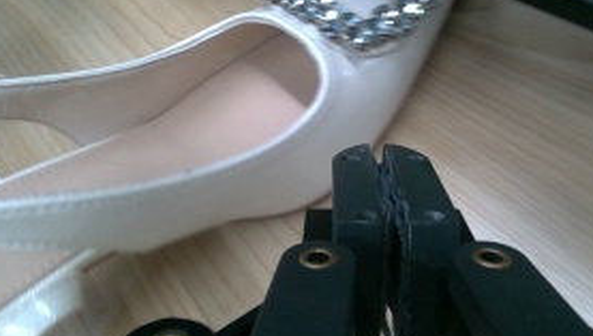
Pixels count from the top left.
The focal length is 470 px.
Prompt: Please tell me the depth of the spot at pixel <465, 56> as seen from the camera.
Response: ~17 centimetres

Prompt: How far back from the lens is the spot at pixel <161, 56>?
Response: ~17 centimetres

Prompt: Range to the spot at pixel <557, 219>?
Response: ~13 centimetres

Prompt: How much further away from here is the spot at pixel <225, 138> than the spot at pixel <302, 281>?
Response: ~12 centimetres

Prompt: I want to know how far the spot at pixel <63, 33> is from the camera.
Response: ~27 centimetres

